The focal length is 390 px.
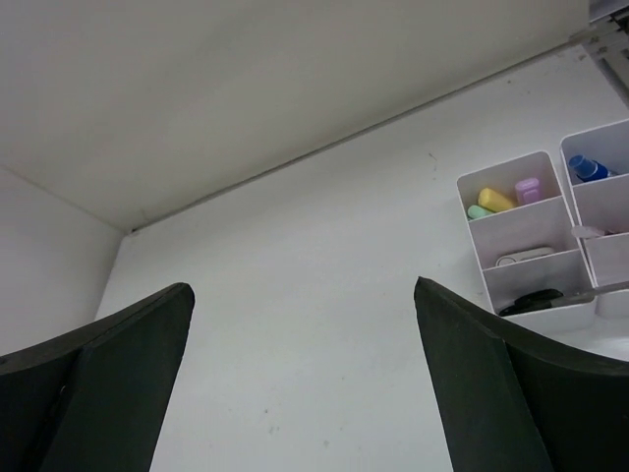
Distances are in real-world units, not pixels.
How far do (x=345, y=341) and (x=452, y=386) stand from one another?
0.455 meters

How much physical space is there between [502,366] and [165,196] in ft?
3.227

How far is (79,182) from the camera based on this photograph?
36.34 inches

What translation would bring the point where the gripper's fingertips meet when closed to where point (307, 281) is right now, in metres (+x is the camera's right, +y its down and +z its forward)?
(-0.010, 0.052, 0.495)

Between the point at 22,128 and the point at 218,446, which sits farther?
the point at 22,128

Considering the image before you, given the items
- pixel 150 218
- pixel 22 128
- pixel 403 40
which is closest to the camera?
pixel 403 40

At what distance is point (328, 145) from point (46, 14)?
1.708 feet

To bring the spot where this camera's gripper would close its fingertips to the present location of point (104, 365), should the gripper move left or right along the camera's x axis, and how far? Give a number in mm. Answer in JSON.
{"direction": "left", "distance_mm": 43}

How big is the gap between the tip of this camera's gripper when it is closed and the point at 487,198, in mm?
349

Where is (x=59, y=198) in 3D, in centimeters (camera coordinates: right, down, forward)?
(-64.8, -10.3, 96.9)

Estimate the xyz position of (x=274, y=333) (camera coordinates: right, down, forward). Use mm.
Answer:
(-67, 152, 623)

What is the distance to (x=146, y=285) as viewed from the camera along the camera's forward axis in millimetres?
875

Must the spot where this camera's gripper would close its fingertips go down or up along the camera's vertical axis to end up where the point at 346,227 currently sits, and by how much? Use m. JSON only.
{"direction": "up", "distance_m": 0.038}

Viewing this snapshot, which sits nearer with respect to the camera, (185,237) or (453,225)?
(453,225)

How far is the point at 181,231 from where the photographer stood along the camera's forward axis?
91.6cm

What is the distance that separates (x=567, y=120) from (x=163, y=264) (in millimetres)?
816

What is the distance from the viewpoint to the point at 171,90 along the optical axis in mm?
714

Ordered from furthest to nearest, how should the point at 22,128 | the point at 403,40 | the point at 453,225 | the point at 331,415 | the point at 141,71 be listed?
the point at 22,128 → the point at 141,71 → the point at 403,40 → the point at 453,225 → the point at 331,415

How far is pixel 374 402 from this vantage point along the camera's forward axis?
19.22 inches

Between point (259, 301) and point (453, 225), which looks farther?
point (259, 301)

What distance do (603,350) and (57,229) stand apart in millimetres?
1093

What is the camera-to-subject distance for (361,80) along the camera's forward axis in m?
0.694

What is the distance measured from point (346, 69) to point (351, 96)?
5.8 cm

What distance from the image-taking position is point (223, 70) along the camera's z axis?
0.679 meters

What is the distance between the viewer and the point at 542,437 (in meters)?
0.066

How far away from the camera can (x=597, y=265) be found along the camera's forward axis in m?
0.416

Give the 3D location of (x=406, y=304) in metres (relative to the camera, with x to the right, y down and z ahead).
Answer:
(0.124, 0.090, 0.535)
